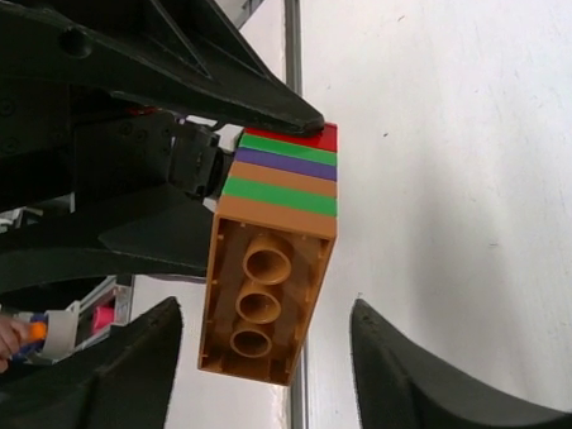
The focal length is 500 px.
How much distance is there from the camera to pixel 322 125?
17.5cm

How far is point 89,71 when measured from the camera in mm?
158

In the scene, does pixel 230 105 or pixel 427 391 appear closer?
pixel 427 391

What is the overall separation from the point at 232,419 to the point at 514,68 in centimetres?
43.6

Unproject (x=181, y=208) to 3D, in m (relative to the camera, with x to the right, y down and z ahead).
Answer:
(-0.049, -0.003, 0.236)

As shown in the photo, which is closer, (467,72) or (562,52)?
(562,52)

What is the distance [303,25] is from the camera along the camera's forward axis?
638 millimetres

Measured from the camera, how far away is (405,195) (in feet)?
1.357

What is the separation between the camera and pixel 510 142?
34.4 cm

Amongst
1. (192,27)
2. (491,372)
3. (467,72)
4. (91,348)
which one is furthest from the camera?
(467,72)

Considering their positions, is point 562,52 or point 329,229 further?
point 562,52

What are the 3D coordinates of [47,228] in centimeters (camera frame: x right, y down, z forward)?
(-9.9, 0.6, 20.4)

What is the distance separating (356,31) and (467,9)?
14.8 centimetres

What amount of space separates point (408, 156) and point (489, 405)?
14.49 inches

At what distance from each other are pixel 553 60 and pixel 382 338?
0.995ft

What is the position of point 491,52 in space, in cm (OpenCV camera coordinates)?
(15.4, -12.1, 37.9)

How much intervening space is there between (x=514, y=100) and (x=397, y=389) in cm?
31.8

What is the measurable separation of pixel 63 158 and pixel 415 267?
0.879 feet

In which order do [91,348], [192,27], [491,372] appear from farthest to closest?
1. [491,372]
2. [192,27]
3. [91,348]

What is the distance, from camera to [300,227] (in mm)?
126

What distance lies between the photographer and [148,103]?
166 millimetres

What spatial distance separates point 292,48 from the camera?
0.649m

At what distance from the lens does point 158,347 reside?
0.404 feet
